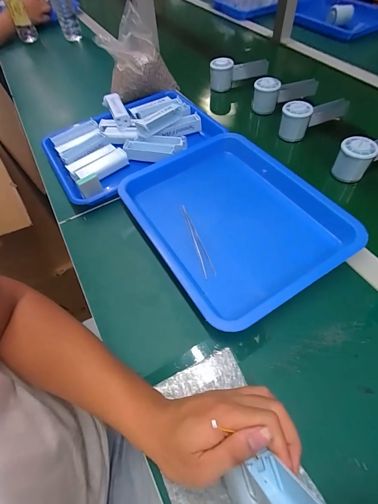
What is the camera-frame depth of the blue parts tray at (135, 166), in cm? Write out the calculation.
Edges: (61, 187), (218, 122)
True span parallel to the image plane ≈ 35.1 cm
Span in pixels = √((218 - 61)² + (187 - 122)²) = 170 px
Focal length ≈ 270 px
Depth = focal length × true span / span in pixels = 270 × 35.1 / 170 = 55.7 cm
